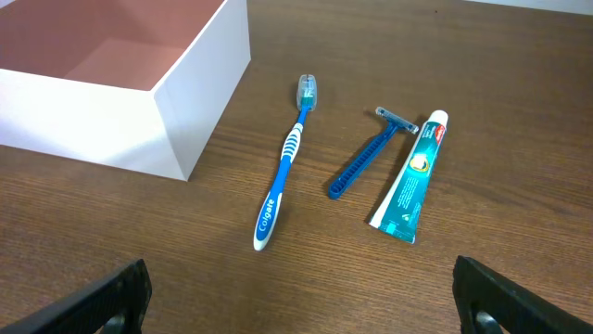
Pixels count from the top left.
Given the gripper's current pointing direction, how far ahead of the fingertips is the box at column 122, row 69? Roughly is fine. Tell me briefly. About 291 mm along the axis.
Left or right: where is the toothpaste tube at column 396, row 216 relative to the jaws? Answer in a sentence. I'm going with right.
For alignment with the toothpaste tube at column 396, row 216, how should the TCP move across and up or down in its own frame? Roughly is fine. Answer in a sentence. Move 78 mm right and 61 mm down.
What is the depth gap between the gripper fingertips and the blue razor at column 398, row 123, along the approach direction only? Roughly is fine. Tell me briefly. About 210 mm.
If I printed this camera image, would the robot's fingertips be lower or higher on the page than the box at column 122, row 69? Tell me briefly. The robot's fingertips are lower in the camera image.
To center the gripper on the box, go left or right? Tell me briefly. left
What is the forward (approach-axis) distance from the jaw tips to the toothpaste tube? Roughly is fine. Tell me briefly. The toothpaste tube: 124 mm.
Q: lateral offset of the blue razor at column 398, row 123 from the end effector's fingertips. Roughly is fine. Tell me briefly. For the blue razor at column 398, row 123: 100 mm right.
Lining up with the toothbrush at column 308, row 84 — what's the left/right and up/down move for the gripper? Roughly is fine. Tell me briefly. Just 13 mm right and 19 mm up.
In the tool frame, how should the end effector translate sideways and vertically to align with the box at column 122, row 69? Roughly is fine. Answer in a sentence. The gripper should go 202 mm left and 29 mm up.
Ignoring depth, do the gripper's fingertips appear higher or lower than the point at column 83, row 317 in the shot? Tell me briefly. The gripper's fingertips are higher in the shot.
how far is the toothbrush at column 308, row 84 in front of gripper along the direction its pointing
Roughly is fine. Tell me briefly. About 242 mm.
